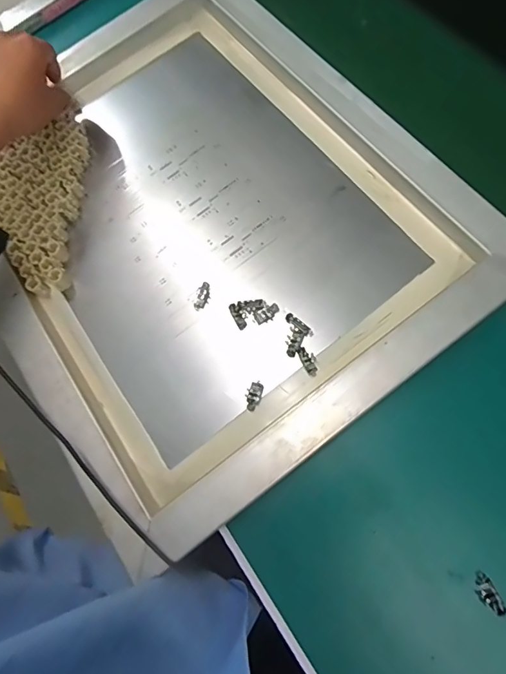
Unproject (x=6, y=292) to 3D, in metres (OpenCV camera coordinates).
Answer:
(-0.231, -0.042, 0.425)

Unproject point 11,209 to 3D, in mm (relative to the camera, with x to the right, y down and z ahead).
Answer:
(-248, -132, 459)

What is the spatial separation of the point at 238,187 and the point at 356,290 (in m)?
0.160

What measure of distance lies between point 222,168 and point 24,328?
250mm

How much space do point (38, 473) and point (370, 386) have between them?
106.7 centimetres

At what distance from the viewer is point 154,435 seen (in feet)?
1.316

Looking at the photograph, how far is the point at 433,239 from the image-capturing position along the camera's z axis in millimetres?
410

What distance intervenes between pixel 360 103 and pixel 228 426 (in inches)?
13.26

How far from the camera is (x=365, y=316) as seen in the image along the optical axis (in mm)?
407

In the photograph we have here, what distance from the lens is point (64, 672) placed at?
0.825 feet

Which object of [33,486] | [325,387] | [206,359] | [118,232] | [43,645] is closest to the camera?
[43,645]

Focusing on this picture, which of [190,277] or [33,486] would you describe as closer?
[190,277]

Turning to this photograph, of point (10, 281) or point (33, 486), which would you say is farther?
point (33, 486)

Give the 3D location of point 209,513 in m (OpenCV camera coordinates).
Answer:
(-0.032, 0.131, 0.351)

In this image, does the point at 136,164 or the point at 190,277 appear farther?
the point at 136,164

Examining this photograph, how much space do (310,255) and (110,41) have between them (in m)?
0.351

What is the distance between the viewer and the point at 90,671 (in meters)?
0.266

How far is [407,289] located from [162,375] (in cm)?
23.4

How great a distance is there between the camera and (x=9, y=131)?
0.396m

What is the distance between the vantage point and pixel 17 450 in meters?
1.188

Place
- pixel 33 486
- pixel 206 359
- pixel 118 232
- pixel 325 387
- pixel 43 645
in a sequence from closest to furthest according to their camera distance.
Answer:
1. pixel 43 645
2. pixel 325 387
3. pixel 206 359
4. pixel 118 232
5. pixel 33 486

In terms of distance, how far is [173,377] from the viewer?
41.7cm

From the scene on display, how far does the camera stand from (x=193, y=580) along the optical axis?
375 millimetres
